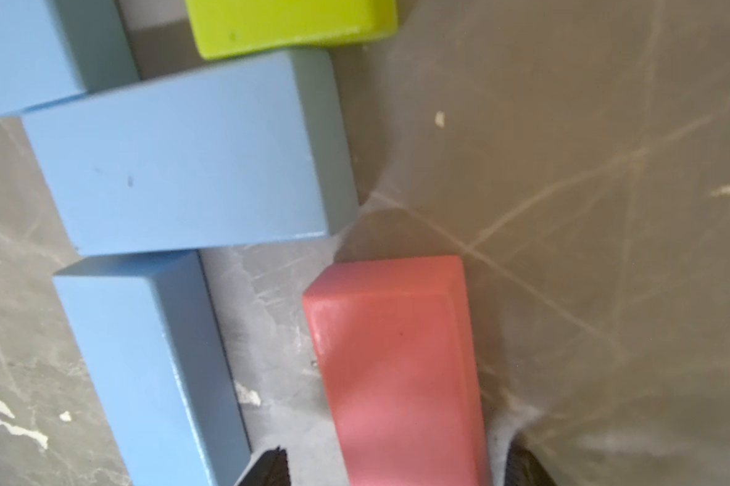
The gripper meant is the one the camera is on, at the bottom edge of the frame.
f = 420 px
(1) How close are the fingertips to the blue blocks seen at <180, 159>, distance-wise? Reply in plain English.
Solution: roughly 7.7 cm
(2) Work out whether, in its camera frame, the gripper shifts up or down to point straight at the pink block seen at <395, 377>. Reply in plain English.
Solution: The answer is up.
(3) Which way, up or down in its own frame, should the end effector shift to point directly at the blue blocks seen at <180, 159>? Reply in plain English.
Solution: It's up in the gripper's frame.
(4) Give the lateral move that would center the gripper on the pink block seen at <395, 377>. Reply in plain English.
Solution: Estimate: 0.1 cm to the right.
